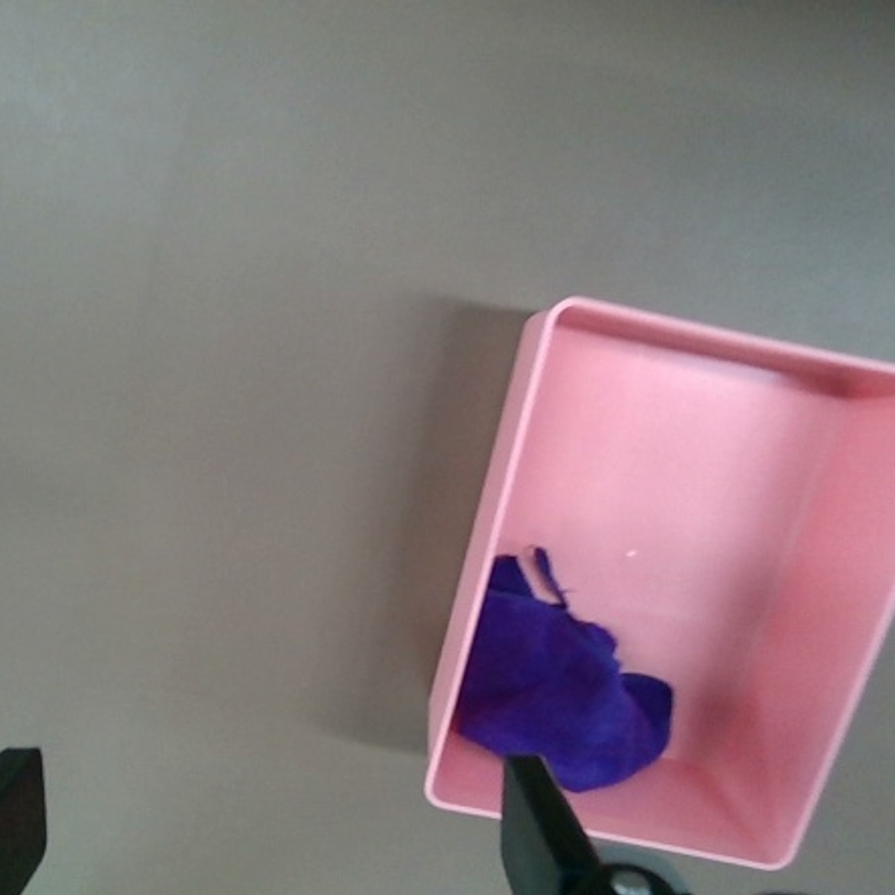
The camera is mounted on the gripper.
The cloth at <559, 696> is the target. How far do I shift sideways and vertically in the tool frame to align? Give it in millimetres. The alignment correction needed for the cloth at <559, 696> in gripper coordinates is 167 millimetres right and 124 millimetres down.
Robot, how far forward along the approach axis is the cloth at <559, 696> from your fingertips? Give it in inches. Projected onto the approach axis, the distance from the fingertips to the cloth at <559, 696> comes to 13.8 inches.
